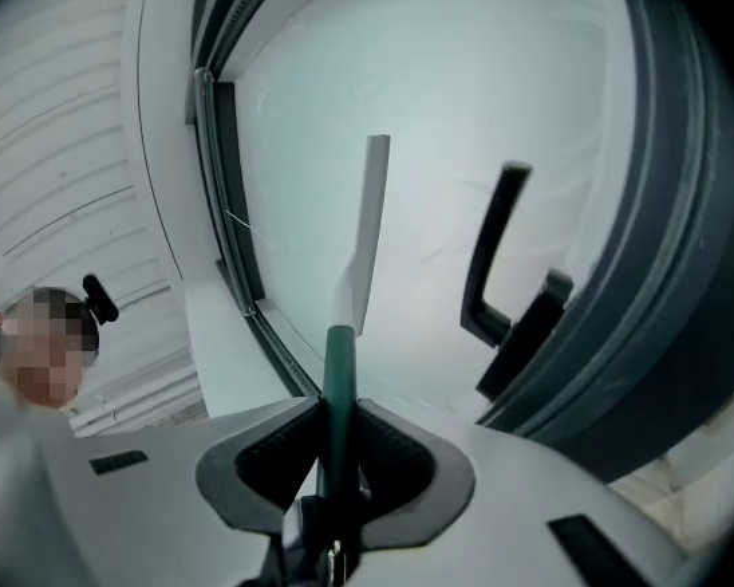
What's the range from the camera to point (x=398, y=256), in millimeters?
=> 239
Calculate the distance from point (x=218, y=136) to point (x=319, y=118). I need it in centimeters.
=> 41.7
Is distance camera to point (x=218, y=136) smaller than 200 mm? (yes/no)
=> no
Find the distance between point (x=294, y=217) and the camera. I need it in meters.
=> 0.386
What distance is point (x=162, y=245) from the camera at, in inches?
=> 35.2
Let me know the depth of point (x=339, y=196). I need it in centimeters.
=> 27.5
